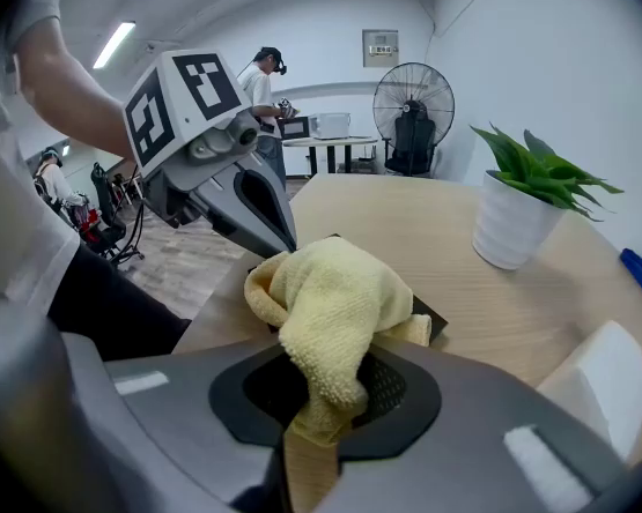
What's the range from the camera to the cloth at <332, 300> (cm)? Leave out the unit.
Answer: 7.6
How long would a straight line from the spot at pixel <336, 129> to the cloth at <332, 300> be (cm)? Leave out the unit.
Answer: 178.9
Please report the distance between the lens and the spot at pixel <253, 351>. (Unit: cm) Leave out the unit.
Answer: 7.4
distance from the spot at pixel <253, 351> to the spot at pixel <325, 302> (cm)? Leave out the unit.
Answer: 4.1
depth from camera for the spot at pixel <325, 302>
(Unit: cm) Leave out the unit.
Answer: 7.6
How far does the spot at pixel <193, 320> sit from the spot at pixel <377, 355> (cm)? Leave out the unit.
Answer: 16.6
